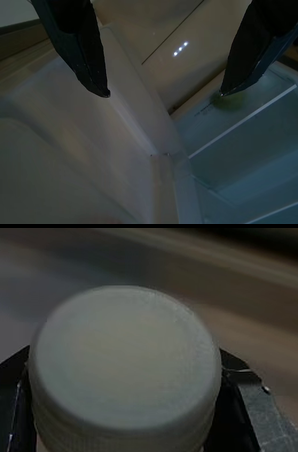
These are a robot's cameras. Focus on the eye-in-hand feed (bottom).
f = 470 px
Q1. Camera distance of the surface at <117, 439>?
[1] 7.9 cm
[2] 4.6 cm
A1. 1

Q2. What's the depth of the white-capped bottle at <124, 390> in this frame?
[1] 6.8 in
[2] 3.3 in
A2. 2

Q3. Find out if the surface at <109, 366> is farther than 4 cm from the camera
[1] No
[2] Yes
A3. 2

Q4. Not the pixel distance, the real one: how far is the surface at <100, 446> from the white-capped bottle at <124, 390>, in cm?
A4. 1.0 cm

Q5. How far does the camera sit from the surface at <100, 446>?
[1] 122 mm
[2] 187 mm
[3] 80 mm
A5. 3

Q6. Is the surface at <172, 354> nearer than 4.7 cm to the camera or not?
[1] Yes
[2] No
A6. 2

